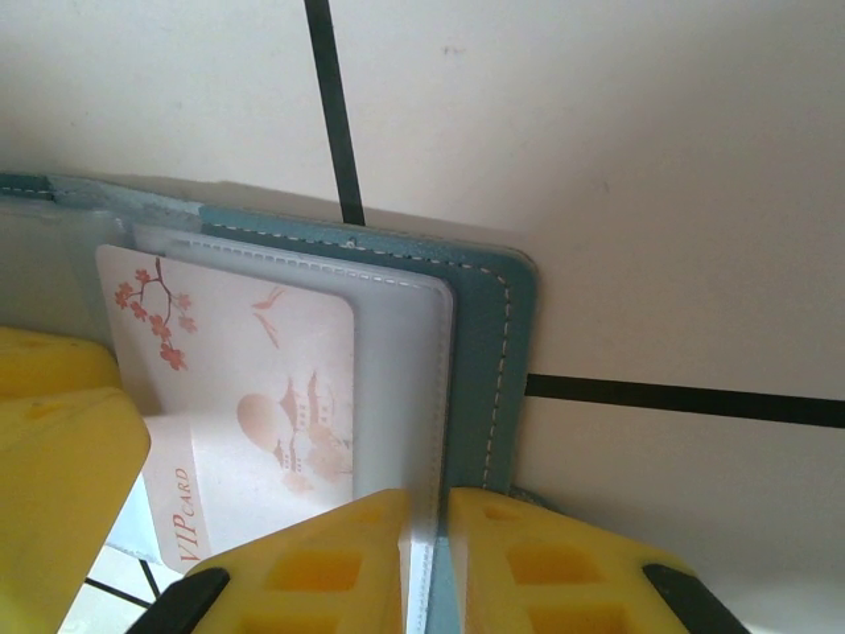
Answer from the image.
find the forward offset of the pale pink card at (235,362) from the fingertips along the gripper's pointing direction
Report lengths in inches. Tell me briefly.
0.6 inches more.
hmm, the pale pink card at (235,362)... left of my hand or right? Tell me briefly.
Left, as far as I can tell.
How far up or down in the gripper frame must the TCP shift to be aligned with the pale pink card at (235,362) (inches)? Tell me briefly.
0.9 inches up.
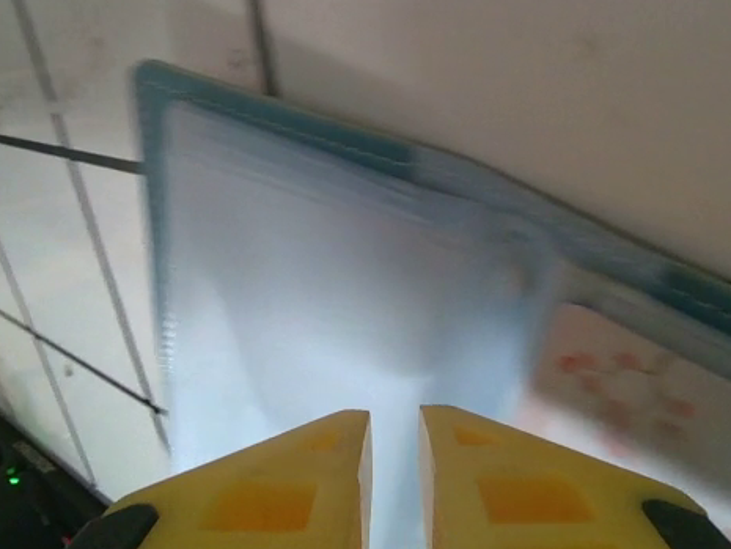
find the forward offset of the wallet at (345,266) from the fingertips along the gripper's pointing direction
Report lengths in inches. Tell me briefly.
1.3 inches more.
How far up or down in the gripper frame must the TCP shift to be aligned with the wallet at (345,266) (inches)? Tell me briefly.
0.4 inches up.
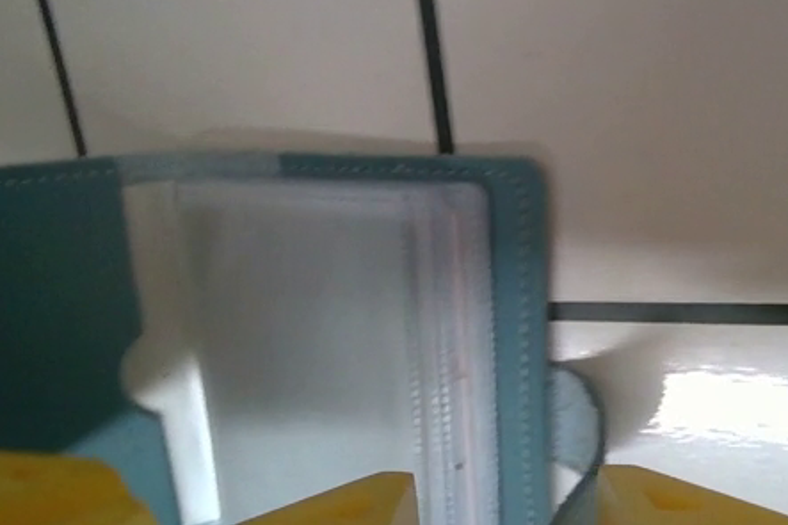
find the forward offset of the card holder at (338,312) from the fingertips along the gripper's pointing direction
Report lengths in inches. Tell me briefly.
2.4 inches more.
